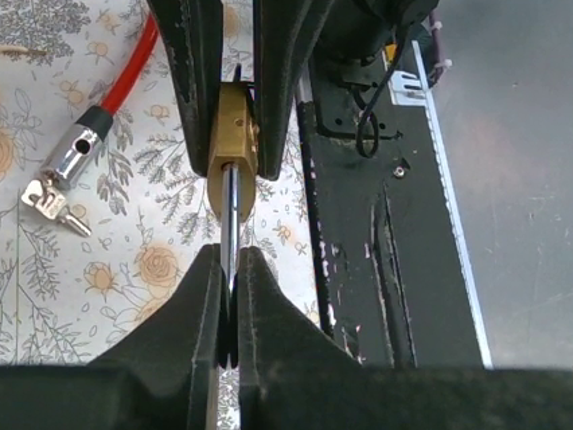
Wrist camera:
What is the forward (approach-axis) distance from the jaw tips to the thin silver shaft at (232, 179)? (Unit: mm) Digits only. 11
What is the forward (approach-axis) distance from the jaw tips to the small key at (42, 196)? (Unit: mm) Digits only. 148
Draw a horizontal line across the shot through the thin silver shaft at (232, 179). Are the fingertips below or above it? below
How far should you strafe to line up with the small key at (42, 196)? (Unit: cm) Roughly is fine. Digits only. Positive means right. -12
